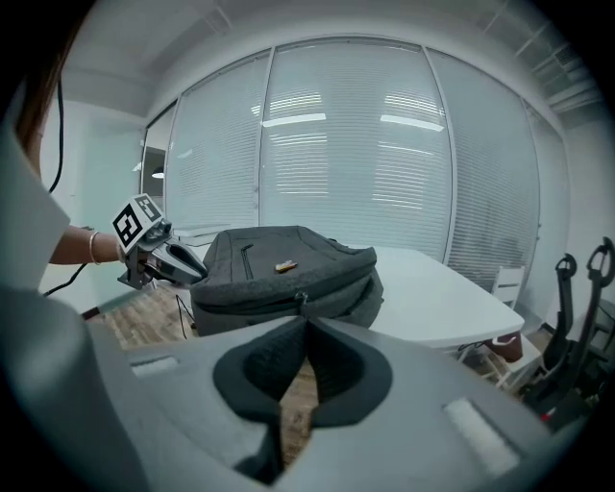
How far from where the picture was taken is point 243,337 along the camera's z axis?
0.221 feet

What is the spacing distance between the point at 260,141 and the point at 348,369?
3.356 feet

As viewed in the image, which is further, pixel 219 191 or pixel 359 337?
pixel 219 191

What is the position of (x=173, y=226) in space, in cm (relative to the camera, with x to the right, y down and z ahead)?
(-130.4, -18.9, 109.6)

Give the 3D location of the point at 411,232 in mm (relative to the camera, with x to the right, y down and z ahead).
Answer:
(552, -73, 673)

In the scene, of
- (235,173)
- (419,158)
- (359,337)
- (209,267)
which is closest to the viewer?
(359,337)

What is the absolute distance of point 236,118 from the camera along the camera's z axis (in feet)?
2.44

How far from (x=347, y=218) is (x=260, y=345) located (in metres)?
0.74

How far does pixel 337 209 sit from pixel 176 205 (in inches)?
55.61

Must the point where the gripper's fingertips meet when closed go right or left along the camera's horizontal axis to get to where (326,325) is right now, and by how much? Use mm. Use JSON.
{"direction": "right", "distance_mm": 19}

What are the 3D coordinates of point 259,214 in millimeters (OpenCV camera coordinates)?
(-293, -189, 846)

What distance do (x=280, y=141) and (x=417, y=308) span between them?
954mm

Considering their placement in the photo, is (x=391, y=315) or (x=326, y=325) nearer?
(x=326, y=325)

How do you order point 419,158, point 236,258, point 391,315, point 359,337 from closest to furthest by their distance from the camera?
point 359,337
point 391,315
point 236,258
point 419,158

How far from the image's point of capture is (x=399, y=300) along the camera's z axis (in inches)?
9.40

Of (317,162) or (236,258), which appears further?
(317,162)

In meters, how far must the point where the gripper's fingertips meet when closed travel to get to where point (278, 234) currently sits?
0.38

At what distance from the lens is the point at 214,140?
32.10 inches

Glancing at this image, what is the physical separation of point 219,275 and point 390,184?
809 millimetres

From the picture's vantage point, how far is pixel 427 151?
559 millimetres

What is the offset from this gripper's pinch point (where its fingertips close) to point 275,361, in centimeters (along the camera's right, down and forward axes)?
(-1.2, 1.4, -3.7)

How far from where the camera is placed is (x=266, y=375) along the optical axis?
2.44 inches

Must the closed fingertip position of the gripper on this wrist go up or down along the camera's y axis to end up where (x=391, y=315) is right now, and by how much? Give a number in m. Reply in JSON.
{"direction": "down", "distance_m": 0.059}

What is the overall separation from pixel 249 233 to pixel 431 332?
1.642 feet

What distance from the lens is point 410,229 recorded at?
2.204 feet

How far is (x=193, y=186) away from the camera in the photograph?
36.88 inches

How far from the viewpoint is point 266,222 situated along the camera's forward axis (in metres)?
0.85
